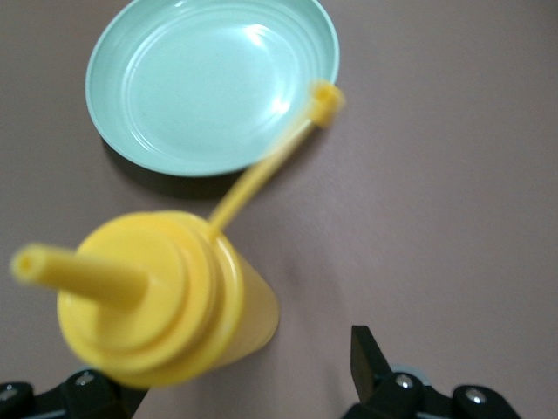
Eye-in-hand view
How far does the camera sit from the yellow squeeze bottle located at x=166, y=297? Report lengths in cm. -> 8.3 cm
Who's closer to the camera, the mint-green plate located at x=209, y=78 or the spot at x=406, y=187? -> The spot at x=406, y=187
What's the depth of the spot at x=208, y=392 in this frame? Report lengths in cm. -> 20.5 cm
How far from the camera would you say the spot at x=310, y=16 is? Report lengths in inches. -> 10.8 in
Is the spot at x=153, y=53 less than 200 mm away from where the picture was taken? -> No
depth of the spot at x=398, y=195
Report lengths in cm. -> 23.8 cm
